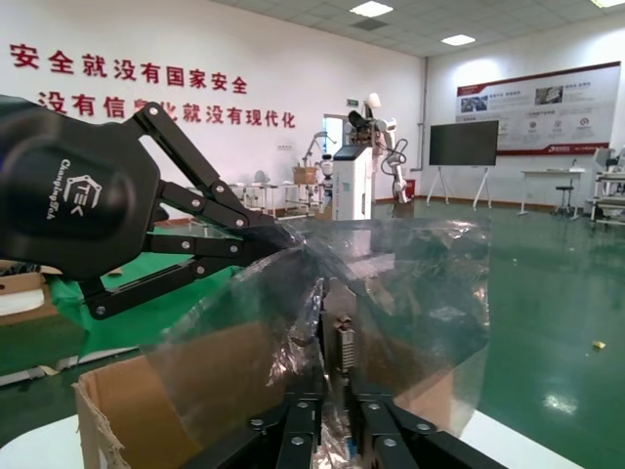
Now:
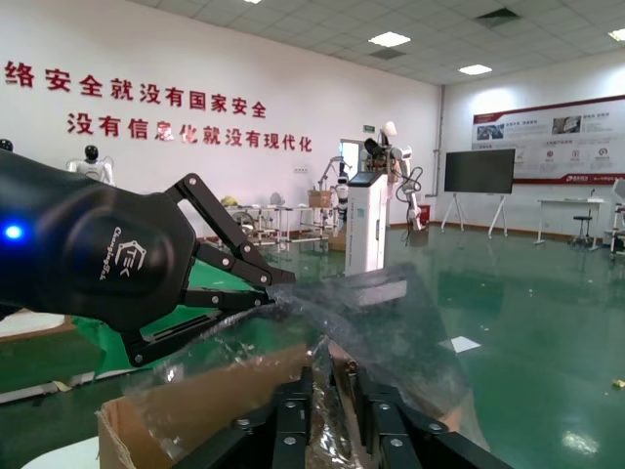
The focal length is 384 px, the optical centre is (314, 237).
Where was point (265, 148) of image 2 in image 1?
[247, 124]
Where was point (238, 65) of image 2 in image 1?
[216, 39]
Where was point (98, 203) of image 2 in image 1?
[38, 130]
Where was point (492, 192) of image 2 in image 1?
[476, 165]
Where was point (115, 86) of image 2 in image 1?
[87, 62]
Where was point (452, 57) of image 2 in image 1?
[435, 27]
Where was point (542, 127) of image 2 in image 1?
[525, 98]
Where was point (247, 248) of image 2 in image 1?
[220, 188]
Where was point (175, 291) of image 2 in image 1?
[138, 235]
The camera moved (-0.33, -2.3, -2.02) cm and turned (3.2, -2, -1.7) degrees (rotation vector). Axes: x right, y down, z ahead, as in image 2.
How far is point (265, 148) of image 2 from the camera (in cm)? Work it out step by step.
Same point in image 1: (247, 124)
Lens distortion: small
Corrected for the turn = (247, 124) rotated by (-3.2, 2, 1.7) degrees = (265, 146)
Disparity in y = 146 - 148 = -2 px, too small to triangulate
Depth by eye ≈ 606.7 cm
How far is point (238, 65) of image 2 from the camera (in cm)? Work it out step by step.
Same point in image 1: (216, 39)
Lens distortion: small
Corrected for the turn = (216, 39) rotated by (-3.2, 2, 1.7) degrees = (238, 64)
Disparity in y = 64 - 65 = -1 px, too small to triangulate
Depth by eye ≈ 569.9 cm
